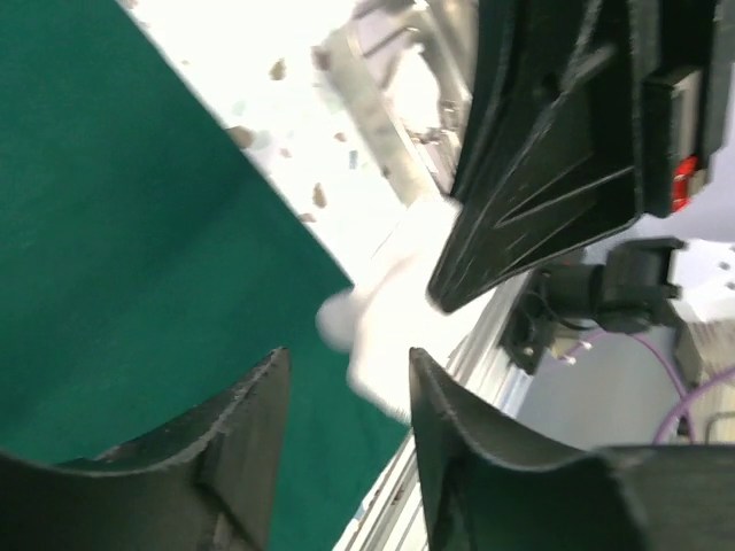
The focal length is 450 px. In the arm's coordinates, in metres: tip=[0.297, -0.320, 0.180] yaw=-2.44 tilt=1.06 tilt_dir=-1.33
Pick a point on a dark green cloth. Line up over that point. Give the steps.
Dark green cloth: pixel (156, 264)
Where the gripper would land: (192, 329)
Gap right in the image ≈ -0.022 m
Gap up in the image ≈ 0.039 m
Image right, in the arm's axes = (cos(yaw), sin(yaw)) = (cos(-2.44), sin(-2.44)) = (-0.764, -0.645)
Image up, in the arm's axes = (-sin(yaw), cos(yaw)) = (0.645, -0.764)
Move = gap right × image right + gap up × image up = -0.022 × (-0.764, -0.645) + 0.039 × (0.645, -0.764) = (0.042, -0.016) m
Goal = tip + move = (0.297, -0.320) + (0.042, -0.016) = (0.339, -0.336) m
Length of the move = √(0.042² + (-0.016)²) = 0.045 m
Lined up already (within 0.02 m)? 0.045 ≥ 0.02, so no
